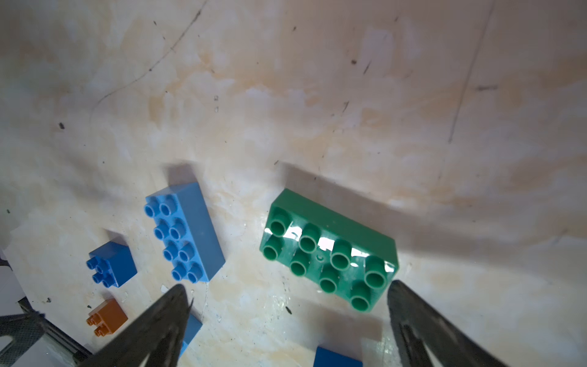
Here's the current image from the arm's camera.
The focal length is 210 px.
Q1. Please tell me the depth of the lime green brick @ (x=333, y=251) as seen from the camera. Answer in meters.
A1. Around 0.096m.

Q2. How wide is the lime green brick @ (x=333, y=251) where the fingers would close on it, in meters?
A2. Around 0.036m.

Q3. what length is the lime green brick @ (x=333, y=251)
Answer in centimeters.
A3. Around 6.1cm.

